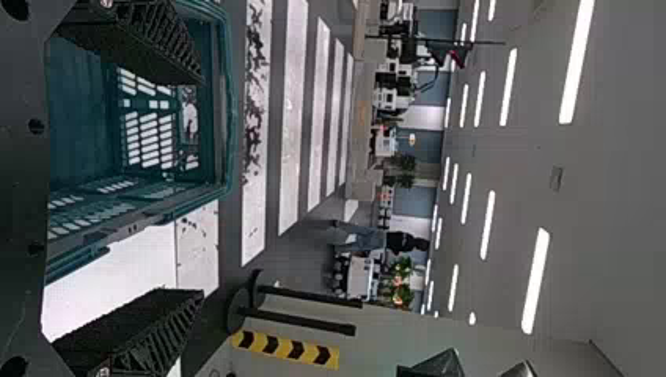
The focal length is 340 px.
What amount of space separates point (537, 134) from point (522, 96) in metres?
1.029

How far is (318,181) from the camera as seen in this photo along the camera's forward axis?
14.793 feet

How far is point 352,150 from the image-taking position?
6.765 m

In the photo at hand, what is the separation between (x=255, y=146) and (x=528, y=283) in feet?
11.743

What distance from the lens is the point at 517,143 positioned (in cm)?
503.8

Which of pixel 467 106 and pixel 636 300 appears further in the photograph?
pixel 467 106

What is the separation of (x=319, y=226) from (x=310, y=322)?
2.553 metres

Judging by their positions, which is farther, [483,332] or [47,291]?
[483,332]

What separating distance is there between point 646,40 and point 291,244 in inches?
134.65

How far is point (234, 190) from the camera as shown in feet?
7.561

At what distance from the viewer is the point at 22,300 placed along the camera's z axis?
0.120 metres

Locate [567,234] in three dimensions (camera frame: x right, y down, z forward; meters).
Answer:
(2.254, 0.461, 3.246)

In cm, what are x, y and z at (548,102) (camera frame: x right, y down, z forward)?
(257.8, -100.6, 403.8)

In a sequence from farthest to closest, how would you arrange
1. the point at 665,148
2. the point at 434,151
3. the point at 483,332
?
the point at 434,151 → the point at 483,332 → the point at 665,148

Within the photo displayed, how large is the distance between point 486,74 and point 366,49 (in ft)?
10.425

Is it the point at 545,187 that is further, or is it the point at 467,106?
the point at 467,106

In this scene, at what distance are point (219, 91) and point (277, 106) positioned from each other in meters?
2.584

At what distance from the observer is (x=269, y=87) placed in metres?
2.675

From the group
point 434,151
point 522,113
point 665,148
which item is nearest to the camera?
point 665,148

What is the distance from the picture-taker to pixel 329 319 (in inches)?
111.23

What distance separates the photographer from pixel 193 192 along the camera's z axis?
368mm

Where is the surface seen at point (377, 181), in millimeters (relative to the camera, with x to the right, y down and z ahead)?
(1083, -134, 8304)

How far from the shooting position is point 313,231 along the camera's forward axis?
4546 millimetres
